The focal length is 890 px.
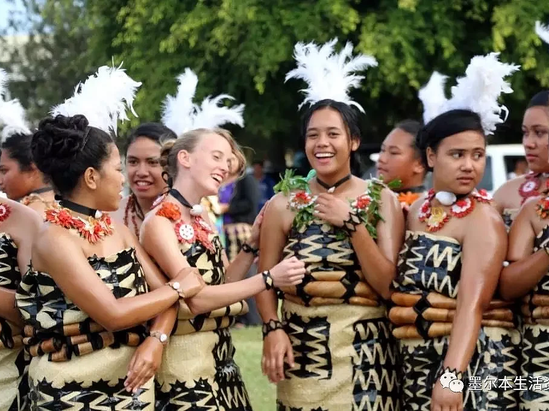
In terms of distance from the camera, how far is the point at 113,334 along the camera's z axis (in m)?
3.95

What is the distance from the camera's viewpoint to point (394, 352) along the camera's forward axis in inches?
177

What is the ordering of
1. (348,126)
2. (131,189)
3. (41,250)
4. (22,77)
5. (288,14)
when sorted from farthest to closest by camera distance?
(22,77) → (288,14) → (131,189) → (348,126) → (41,250)

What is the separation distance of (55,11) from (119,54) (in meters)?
3.86

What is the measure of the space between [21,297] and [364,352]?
165 centimetres

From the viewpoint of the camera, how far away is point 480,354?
163 inches

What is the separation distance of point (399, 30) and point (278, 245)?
30.8ft

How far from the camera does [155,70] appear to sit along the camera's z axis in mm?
14821

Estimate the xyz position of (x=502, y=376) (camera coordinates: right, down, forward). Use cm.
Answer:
(106, 80, 414)

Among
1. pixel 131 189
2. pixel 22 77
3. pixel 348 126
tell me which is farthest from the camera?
pixel 22 77

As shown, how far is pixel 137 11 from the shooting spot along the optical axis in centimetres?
1482

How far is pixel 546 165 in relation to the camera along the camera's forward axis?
5.21 metres

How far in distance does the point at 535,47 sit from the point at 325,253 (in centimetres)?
1082

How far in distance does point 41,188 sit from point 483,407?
289 centimetres

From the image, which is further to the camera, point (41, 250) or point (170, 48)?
point (170, 48)

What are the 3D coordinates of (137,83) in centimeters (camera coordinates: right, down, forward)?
(-69, -62, 450)

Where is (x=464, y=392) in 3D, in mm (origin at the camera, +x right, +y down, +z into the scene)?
(865, 852, 4060)

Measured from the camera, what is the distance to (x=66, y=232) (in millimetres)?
3855

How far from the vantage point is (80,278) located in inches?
148

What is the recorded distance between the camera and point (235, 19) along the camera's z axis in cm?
1363

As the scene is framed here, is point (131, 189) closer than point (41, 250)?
No

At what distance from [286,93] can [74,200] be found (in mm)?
11668

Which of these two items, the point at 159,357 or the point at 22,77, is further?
the point at 22,77
